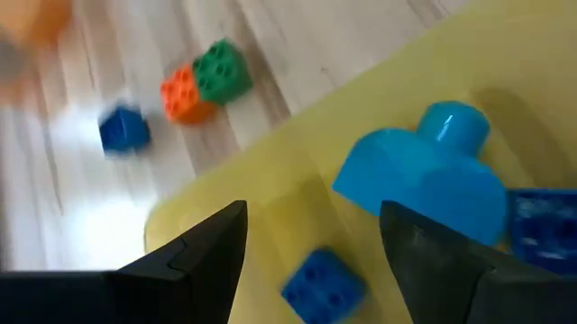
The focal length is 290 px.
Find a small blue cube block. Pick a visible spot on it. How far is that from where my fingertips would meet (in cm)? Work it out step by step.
Where the fingertips would meet: at (317, 215), depth ≈ 11.0 cm
Small blue cube block: at (124, 133), depth ≈ 23.2 cm
Forward = object depth - fingertip depth = 23.2 - 11.0 = 12.2 cm
Right of the fingertips ≈ -14.3 cm
Down from the fingertips ≈ -4.4 cm
Straight-line distance = √(forward² + right² + down²) = √(12.2² + (-14.3)² + (-4.4)²) = 19.3 cm
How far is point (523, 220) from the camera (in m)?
0.118
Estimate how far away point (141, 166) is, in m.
0.254
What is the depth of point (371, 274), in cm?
15.5
